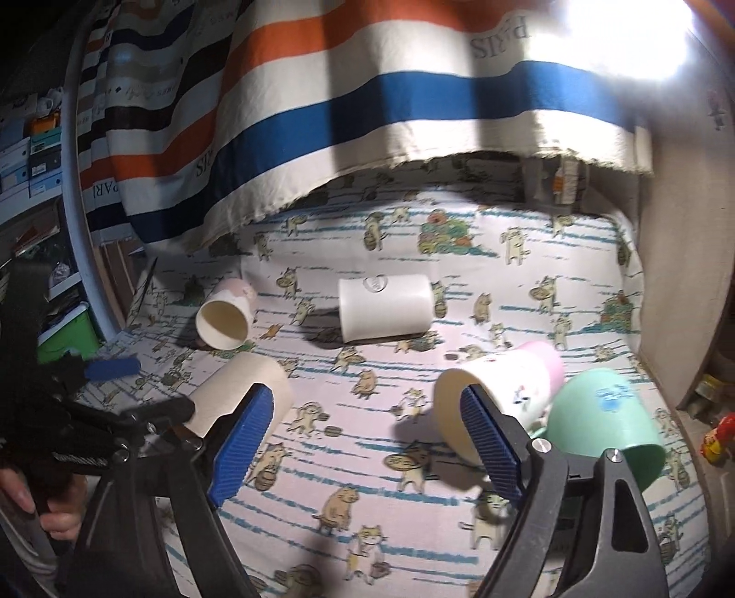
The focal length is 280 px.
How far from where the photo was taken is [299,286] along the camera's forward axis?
0.45 m

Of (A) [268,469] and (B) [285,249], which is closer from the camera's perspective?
(A) [268,469]

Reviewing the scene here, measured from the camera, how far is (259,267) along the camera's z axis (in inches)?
18.13

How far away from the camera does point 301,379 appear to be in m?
0.31

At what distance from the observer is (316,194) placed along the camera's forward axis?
19.56 inches

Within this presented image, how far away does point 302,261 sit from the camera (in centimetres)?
43.8

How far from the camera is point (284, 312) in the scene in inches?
17.81

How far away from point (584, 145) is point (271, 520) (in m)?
0.46

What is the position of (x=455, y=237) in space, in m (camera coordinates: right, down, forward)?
(0.117, -0.098, 0.358)

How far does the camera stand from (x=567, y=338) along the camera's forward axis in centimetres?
32.4

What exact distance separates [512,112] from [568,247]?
19.3 cm

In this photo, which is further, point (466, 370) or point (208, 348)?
point (208, 348)

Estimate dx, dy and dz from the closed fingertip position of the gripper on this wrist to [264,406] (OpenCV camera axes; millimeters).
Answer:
(-41, 1, -29)

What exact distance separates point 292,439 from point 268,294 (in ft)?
0.96

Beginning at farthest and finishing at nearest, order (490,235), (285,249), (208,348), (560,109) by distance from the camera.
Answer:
(285,249), (208,348), (490,235), (560,109)

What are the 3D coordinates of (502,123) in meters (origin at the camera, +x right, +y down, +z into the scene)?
(0.177, -0.243, 0.279)

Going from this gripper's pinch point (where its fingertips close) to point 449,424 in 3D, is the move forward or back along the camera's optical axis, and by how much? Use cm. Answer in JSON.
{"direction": "forward", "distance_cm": 7.7}

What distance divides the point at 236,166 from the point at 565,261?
44.5 cm

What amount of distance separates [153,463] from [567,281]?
438mm

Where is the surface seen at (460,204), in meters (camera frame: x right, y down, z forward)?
(0.131, -0.148, 0.362)

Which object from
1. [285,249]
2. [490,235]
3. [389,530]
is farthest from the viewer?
[285,249]

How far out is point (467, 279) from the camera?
0.37 metres

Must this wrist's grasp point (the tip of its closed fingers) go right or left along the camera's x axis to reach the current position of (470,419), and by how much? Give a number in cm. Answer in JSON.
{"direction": "right", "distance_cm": 3.9}

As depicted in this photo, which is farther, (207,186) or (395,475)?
(207,186)

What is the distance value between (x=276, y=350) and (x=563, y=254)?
1.365ft

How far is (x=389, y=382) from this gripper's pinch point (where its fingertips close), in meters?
0.17

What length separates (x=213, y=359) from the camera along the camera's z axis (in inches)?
13.99
